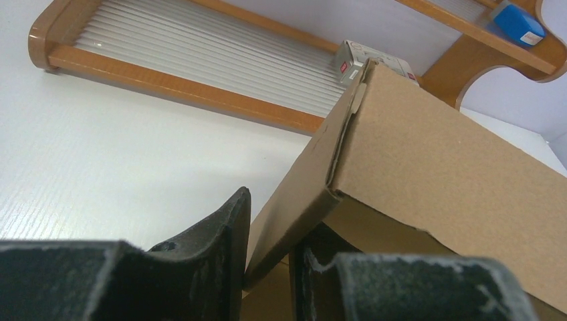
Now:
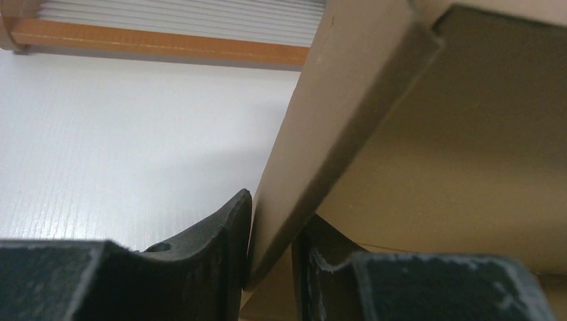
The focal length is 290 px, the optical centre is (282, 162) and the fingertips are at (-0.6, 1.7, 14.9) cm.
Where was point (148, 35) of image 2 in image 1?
[169, 79]
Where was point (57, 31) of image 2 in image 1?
[89, 61]
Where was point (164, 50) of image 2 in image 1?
[181, 94]
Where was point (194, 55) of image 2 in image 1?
[207, 104]
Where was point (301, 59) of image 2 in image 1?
[303, 125]
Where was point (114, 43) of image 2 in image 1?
[136, 80]
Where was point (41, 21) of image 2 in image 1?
[77, 49]
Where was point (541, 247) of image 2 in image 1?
out of view
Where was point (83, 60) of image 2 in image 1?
[104, 88]
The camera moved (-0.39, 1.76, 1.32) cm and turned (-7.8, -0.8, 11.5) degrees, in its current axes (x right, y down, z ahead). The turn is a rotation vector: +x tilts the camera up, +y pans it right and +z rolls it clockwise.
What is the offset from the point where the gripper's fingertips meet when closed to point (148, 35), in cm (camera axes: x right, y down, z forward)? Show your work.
Match in image 1: (169, 79)
Lens distortion: small
With the camera's turn undone = (169, 79) rotated by (7.8, 0.8, -11.5) degrees = (150, 61)
Shift in y = 61 - 35 = 26 px
Pixels from centre = 61 - 162 = -101 px
Depth = (focal length * move down - pixels from centre * move ahead) / shift = (290 * 1.76 - (-101) * 1.32) / 26 = (510.4 - (-133.32)) / 26 = 643.72 / 26 = 24.8 cm
Right of the camera ~ -11.6 cm
Down from the camera ~ -10.9 cm
Offset = (right, down, depth) - fingertips = (-11.6, -10.9, 24.8) - (-0.6, 1.7, 14.9) = (-11.0, -12.6, 9.9) cm
Between the fingers? no
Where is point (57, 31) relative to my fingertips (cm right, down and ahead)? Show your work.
Match in image 1: (89, 61)
Lens distortion: small
With the camera's turn undone = (89, 61) rotated by (7.8, 0.8, -11.5) degrees = (65, 59)
Shift in y = 59 - 31 = 28 px
Pixels from centre = 59 - 162 = -103 px
Depth = (focal length * move down - pixels from centre * move ahead) / shift = (290 * 1.76 - (-103) * 1.32) / 28 = (510.4 - (-135.96)) / 28 = 646.36 / 28 = 23.1 cm
Right of the camera ~ -18.2 cm
Down from the camera ~ -10.6 cm
Offset = (right, down, depth) - fingertips = (-18.2, -10.6, 23.1) - (-0.6, 1.7, 14.9) = (-17.6, -12.3, 8.2) cm
Between the fingers? no
